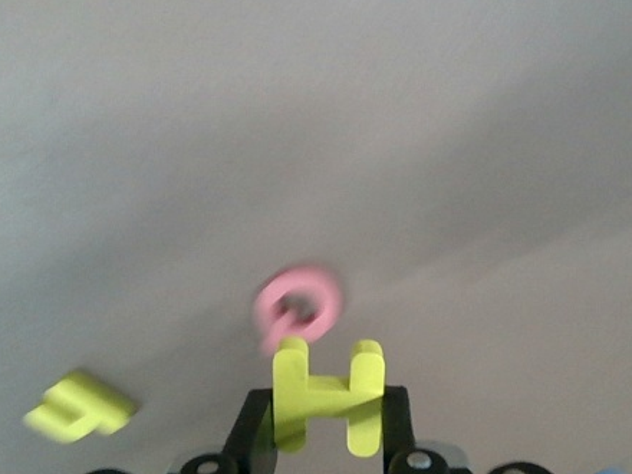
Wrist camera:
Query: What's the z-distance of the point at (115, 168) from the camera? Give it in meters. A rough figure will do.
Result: 0.22 meters from the camera.
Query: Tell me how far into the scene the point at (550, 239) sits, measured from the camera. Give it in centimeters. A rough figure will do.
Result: Looks like 23 centimeters.
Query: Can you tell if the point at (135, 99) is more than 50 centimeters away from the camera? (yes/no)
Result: No.
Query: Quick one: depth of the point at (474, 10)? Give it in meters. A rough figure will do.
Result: It's about 0.20 meters away.
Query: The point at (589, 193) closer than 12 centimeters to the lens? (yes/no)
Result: No.
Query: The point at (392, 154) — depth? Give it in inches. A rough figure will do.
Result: The camera is 9 inches from the point at (392, 154).
